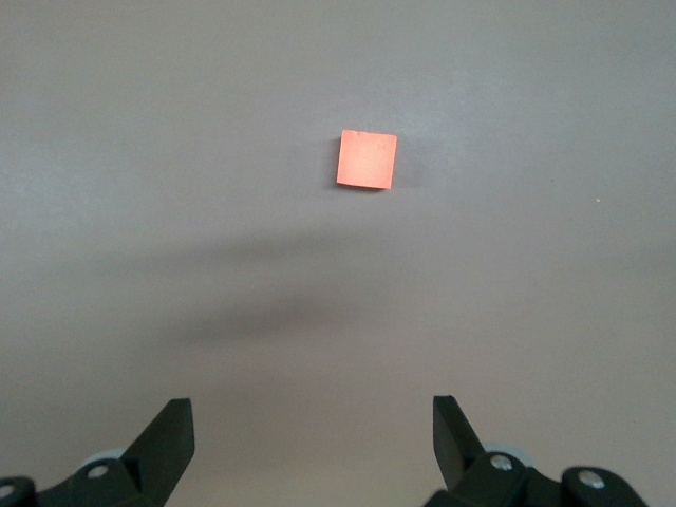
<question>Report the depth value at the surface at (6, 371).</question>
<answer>Roughly 22 in</answer>
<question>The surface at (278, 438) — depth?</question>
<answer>Roughly 23 in</answer>
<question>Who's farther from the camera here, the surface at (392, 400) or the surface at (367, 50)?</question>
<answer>The surface at (392, 400)</answer>
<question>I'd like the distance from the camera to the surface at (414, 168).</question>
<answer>Roughly 20 in</answer>
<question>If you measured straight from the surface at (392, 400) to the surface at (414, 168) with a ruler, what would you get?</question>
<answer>Roughly 13 in</answer>
